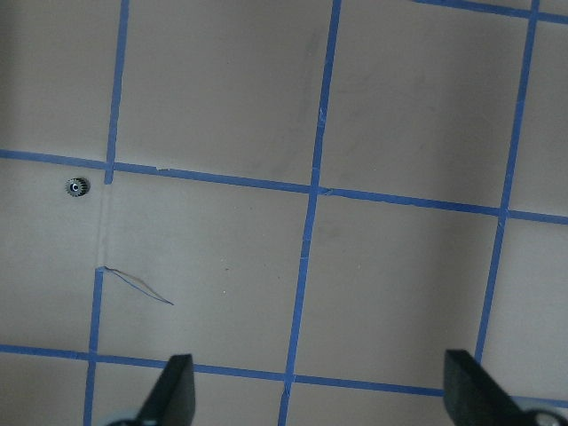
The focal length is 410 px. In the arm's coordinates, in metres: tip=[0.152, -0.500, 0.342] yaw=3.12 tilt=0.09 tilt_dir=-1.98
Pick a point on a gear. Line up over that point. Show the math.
Gear: pixel (77, 186)
Spot straight below the gripper: (287, 252)
Offset right in the image ≈ -0.248 m
Offset up in the image ≈ 0.087 m
Image right, in the arm's axes = (cos(yaw), sin(yaw)) = (cos(3.12), sin(3.12)) = (-1.000, 0.022)
Image up, in the arm's axes = (-sin(yaw), cos(yaw)) = (-0.022, -1.000)
Move = offset right * image right + offset up * image up = -0.248 * (-1.000, 0.022) + 0.087 * (-0.022, -1.000) = (0.246, -0.092) m
Goal = tip + move = (0.152, -0.500) + (0.246, -0.092) = (0.398, -0.592) m
Distance to move = sqrt(0.246^2 + (-0.092)^2) = 0.263 m
Lined up already (within 0.02 m)? 0.263 >= 0.02, so no
